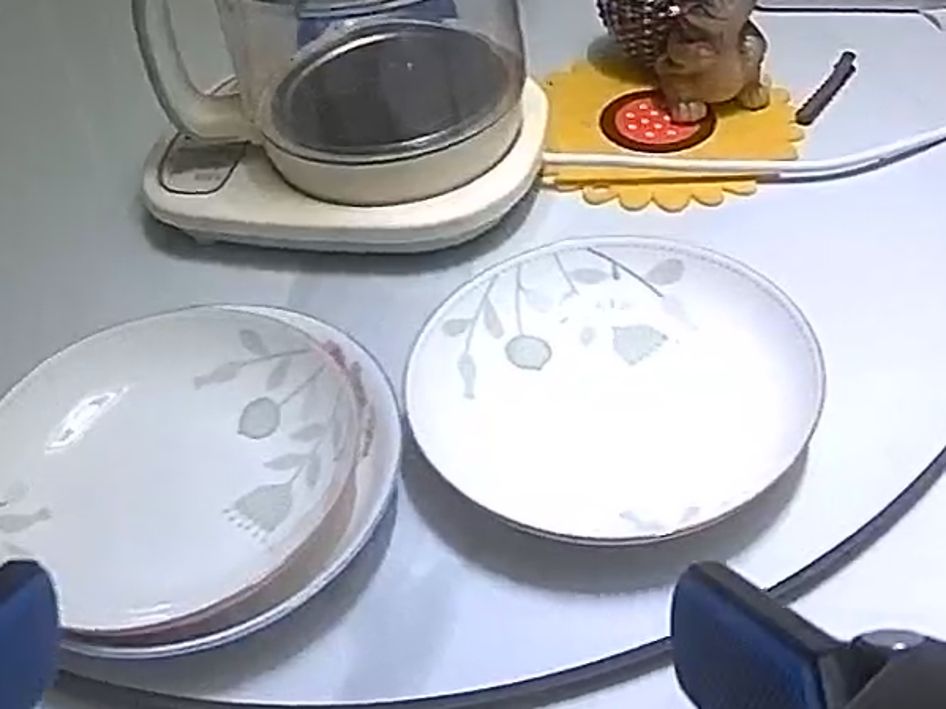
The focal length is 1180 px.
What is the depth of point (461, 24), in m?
0.56
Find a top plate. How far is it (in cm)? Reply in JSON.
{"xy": [624, 387], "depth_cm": 52.7}
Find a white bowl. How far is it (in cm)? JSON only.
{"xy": [168, 458], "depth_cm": 51.6}
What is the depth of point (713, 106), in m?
0.69
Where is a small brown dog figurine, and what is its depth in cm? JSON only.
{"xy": [711, 60], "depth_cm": 65.6}
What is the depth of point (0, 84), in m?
0.90
